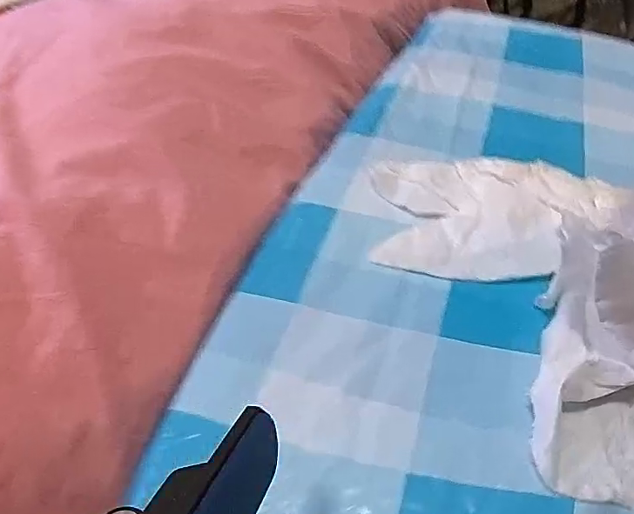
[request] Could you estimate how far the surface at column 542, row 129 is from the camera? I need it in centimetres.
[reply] 27.5 centimetres or so.
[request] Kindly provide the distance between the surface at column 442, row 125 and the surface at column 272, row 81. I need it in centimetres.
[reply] Best guess: 10.0 centimetres.
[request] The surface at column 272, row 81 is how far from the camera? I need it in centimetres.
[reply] 29.4 centimetres or so.
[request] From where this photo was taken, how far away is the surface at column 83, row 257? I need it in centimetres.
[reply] Somewhere near 20.4 centimetres.
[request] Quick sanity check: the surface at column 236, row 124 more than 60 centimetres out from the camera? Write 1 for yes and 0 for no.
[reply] 0
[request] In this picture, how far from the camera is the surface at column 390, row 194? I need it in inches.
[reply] I'd say 9.7 inches.
